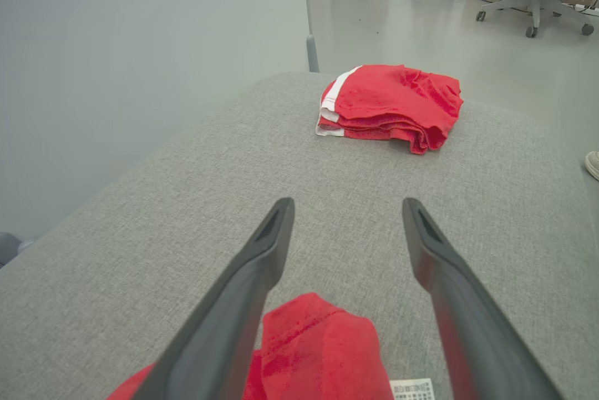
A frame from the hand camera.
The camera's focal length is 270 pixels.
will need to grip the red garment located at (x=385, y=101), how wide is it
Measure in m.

0.160 metres

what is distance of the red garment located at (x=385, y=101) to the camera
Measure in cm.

29.3 centimetres

